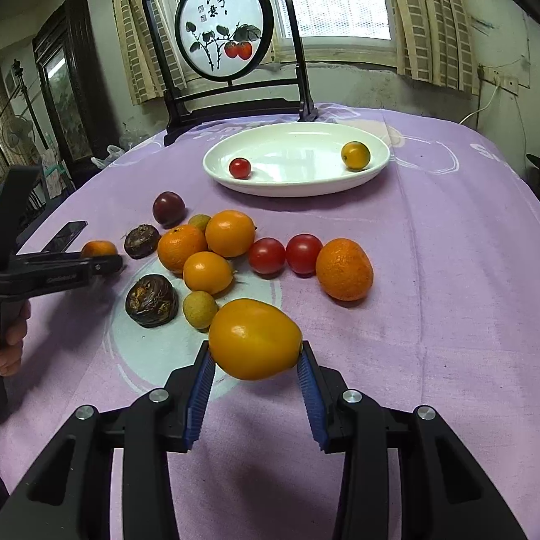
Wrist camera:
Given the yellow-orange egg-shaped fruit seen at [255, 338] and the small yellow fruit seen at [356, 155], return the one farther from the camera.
the small yellow fruit
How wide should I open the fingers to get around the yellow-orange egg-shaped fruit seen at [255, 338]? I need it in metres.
approximately 0.041 m
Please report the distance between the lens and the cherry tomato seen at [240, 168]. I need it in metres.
approximately 0.298 m
